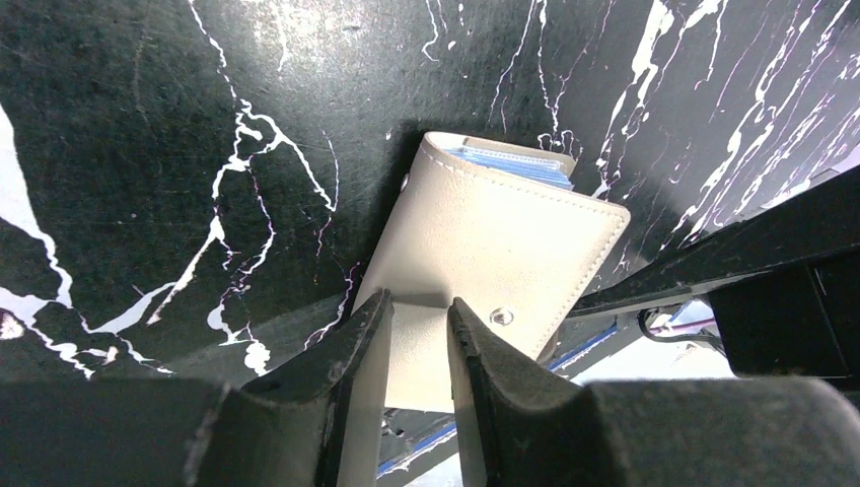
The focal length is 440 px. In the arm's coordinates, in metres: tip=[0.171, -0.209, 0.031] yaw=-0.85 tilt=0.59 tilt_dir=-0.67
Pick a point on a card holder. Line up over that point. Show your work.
Card holder: at (500, 240)
Where the gripper would land: (415, 300)
Error right in the picture: about 0.025 m
Error up in the picture: about 0.023 m
Picture right, in the arm's axes = (cos(yaw), sin(yaw)) = (cos(-0.85), sin(-0.85)) = (0.660, -0.751)
Picture up, in the arm's axes = (-sin(yaw), cos(yaw)) = (0.751, 0.660)
Move = error right * picture right + error up * picture up = 0.025 * (0.660, -0.751) + 0.023 * (0.751, 0.660) = (0.034, -0.004) m
Target = tip + move = (0.171, -0.209) + (0.034, -0.004) = (0.205, -0.213) m
Distance to move = sqrt(0.034^2 + (-0.004)^2) = 0.034 m
Already lined up (within 0.02 m)? 0.034 >= 0.02, so no
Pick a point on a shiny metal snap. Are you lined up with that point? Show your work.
Shiny metal snap: at (500, 317)
Where the gripper would land: (415, 300)
Error right in the picture: about 0.026 m
Error up in the picture: about -0.011 m
Picture right, in the arm's axes = (cos(yaw), sin(yaw)) = (cos(-0.85), sin(-0.85)) = (0.660, -0.751)
Picture up, in the arm's axes = (-sin(yaw), cos(yaw)) = (0.751, 0.660)
Move = error right * picture right + error up * picture up = 0.026 * (0.660, -0.751) + (-0.011) * (0.751, 0.660) = (0.009, -0.027) m
Target = tip + move = (0.171, -0.209) + (0.009, -0.027) = (0.180, -0.236) m
Distance to move = sqrt(0.009^2 + (-0.027)^2) = 0.028 m
Lined up (within 0.02 m)? 0.028 >= 0.02, so no
